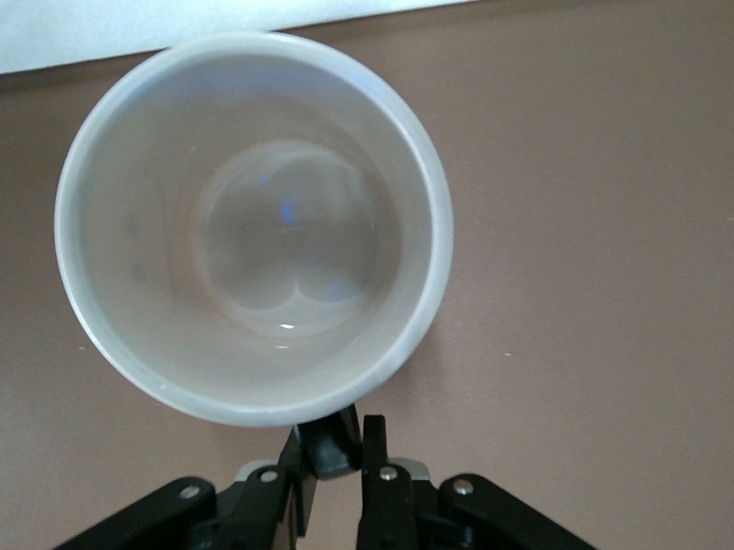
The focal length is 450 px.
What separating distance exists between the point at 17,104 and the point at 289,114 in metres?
0.136

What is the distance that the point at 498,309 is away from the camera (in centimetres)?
20.2

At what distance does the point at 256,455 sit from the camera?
20.6 cm

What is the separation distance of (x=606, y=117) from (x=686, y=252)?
0.237ft

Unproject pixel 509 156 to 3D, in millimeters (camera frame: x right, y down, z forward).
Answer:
(62, -54, 197)

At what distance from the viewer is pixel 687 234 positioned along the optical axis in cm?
20.1

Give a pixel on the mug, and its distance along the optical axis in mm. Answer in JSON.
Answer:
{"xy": [254, 229], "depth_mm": 181}

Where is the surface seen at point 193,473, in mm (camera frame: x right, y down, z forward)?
(-82, 92, 206)

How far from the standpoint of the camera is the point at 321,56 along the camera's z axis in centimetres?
11.0

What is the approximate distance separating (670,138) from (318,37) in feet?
0.534

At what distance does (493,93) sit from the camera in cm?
19.4

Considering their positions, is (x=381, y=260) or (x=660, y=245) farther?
(x=660, y=245)

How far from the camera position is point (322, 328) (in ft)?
0.596

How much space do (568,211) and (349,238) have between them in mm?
100

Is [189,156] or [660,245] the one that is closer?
[189,156]

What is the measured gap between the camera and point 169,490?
10.9cm

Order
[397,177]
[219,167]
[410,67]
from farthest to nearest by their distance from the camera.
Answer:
[410,67] → [219,167] → [397,177]

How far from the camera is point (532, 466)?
0.209 meters
